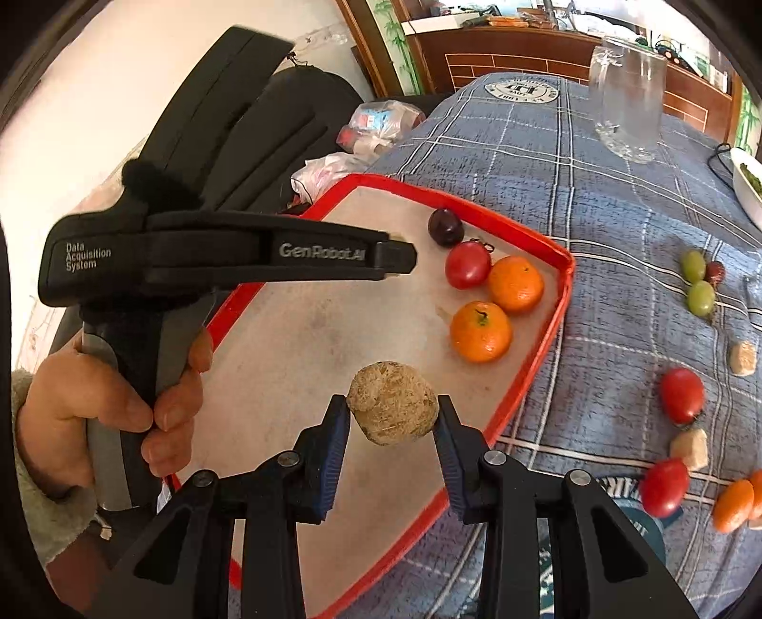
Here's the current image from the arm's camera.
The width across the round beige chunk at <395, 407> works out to 0.031 m.
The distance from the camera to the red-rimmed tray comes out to 0.207 m.
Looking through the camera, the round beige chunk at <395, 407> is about 0.106 m away.
